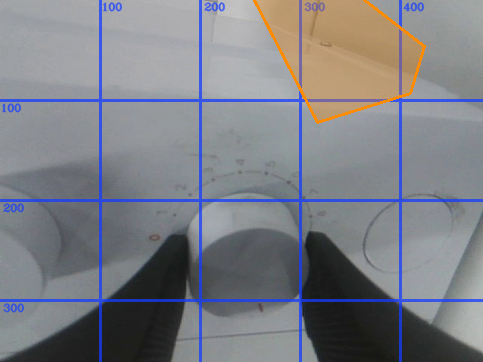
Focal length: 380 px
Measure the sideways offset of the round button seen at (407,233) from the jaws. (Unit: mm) right 58 millimetres
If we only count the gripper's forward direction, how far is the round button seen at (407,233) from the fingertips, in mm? 13 millimetres
